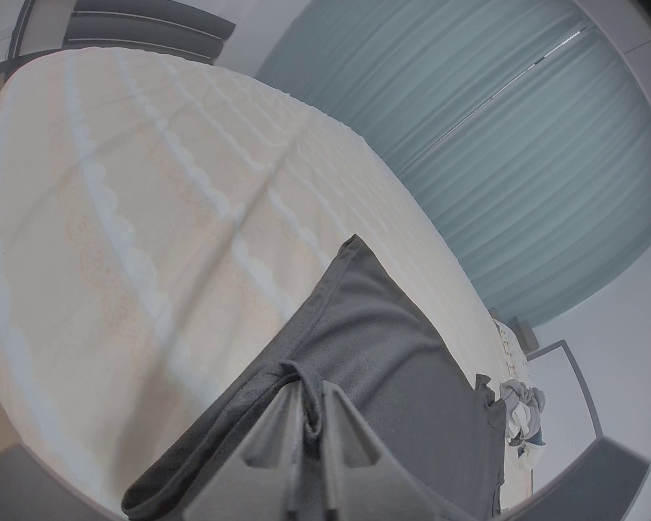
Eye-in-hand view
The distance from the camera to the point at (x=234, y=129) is 23cm.
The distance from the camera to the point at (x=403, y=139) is 139cm.
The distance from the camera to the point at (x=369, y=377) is 14cm.
